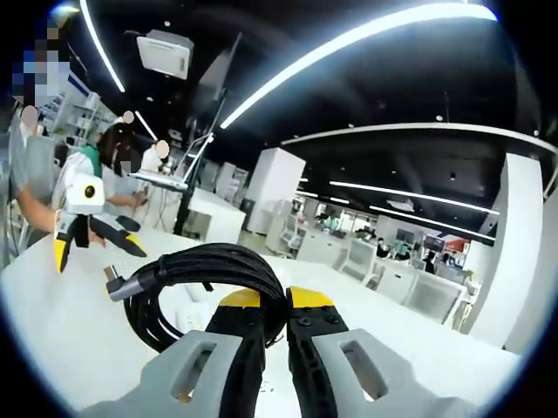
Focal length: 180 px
[request] how about the point at (x=155, y=79), is it farther than 1.6 metres from the camera
True or false?
[reply] True.
[request] how about the point at (x=148, y=124), is it farther than 3 metres from the camera
True or false?
[reply] True.
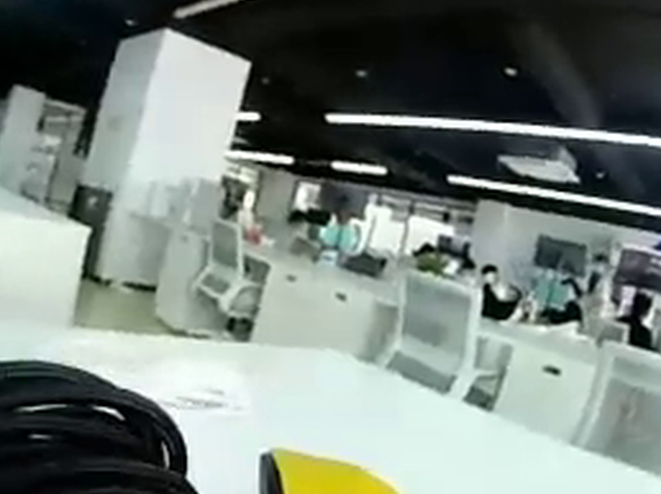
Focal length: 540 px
[request] how about the point at (x=324, y=357), is it farther than 2 metres from the camera
True or false?
[reply] False.
[request] how about the point at (x=162, y=216), is it farther than 2 metres from the camera
True or false?
[reply] True.
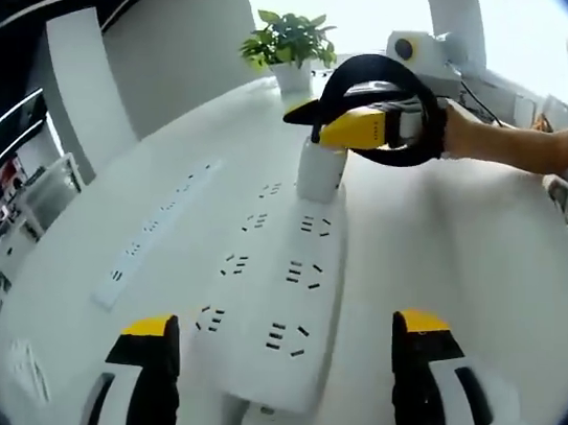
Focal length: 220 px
[request] how about the white pot at pixel (x=293, y=78), is it farther than 0.36 metres from the camera
True or false?
[reply] True.
[request] how about the point at (x=173, y=66), is it farther than 0.8 metres from the camera
True or false?
[reply] True.
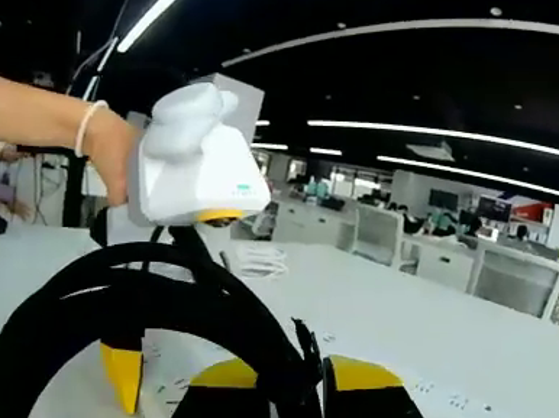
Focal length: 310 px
[request] how about the point at (x=249, y=187), is it farther than 0.34 metres from the camera
True or false?
[reply] False.
[request] how about the point at (x=175, y=194), is it farther than 0.07 metres from the camera
True or false?
[reply] True.
